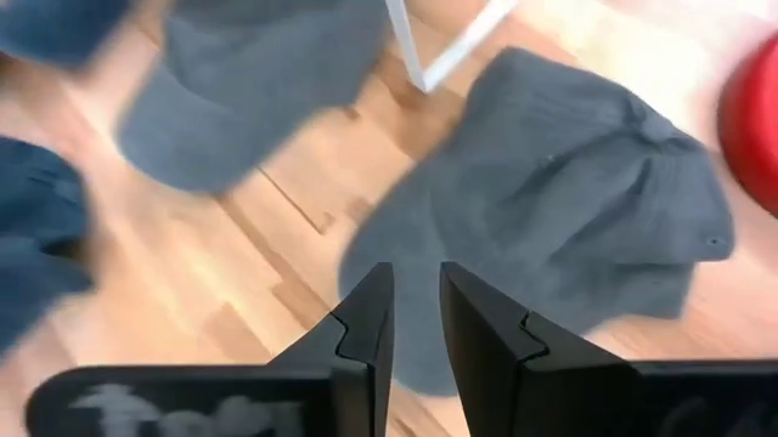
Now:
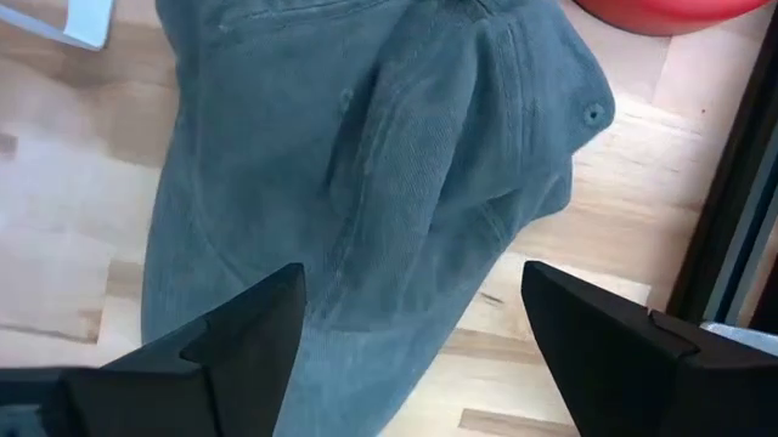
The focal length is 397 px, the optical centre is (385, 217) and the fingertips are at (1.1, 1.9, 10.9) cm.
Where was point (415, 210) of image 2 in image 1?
[557, 229]
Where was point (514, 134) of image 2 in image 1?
[644, 221]
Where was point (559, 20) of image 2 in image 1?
[709, 174]
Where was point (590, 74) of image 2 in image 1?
[720, 214]
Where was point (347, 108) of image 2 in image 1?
[545, 165]
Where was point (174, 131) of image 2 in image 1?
[437, 145]
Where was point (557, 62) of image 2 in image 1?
[696, 195]
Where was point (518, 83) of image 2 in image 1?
[660, 192]
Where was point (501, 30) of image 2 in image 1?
[663, 162]
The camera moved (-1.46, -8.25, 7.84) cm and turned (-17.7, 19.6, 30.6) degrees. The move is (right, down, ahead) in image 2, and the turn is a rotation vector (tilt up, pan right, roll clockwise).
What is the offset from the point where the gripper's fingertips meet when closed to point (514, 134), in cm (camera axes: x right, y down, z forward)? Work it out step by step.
In image 1: (644, 221)
Lens distortion: small
Without the rotation = (644, 221) rotated by (17.7, -19.6, -30.6) degrees = (437, 13)
Parallax in y = 13 - 134 = -121 px
Pixels from centre = 13 - 217 = -204 px
Depth = (focal length * move down - pixels from centre * move ahead) / parallax = (397 * (-8.25) - (-204) * 7.84) / (-121) = (-3275.25 - (-1599.36)) / (-121) = -1675.89 / (-121) = 13.9 cm
Right of the camera = (x - centre x) * depth / focal length = (514 - 385) * 13.9 / 397 = 4.5 cm
Down from the camera = (y - centre y) * depth / focal length = (134 - 217) * 13.9 / 397 = -2.9 cm
From the fingertips = (right, down, depth) - fingertips = (4.5, -2.9, 13.9) - (1.1, 1.9, 10.9) = (3.4, -4.8, 3.0) cm
Between the fingers? no
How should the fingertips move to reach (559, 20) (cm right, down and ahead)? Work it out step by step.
In image 1: (709, 174)
Lens distortion: small
Without the rotation = (709, 174) rotated by (17.7, -19.6, -30.6) degrees = (467, -58)
Parallax in x = 467 - 559 = -92 px
Pixels from centre = 467 - 385 = 82 px
Depth = (focal length * move right - pixels from centre * move ahead) / parallax = (397 * (-1.46) - 82 * 7.84) / (-92) = (-579.62 - 642.88) / (-92) = -1222.5 / (-92) = 13.3 cm
Right of the camera = (x - centre x) * depth / focal length = (559 - 385) * 13.3 / 397 = 5.8 cm
Down from the camera = (y - centre y) * depth / focal length = (20 - 217) * 13.3 / 397 = -6.6 cm
From the fingertips = (right, down, depth) - fingertips = (5.8, -6.6, 13.3) - (1.1, 1.9, 10.9) = (4.7, -8.5, 2.4) cm
Between the fingers? no
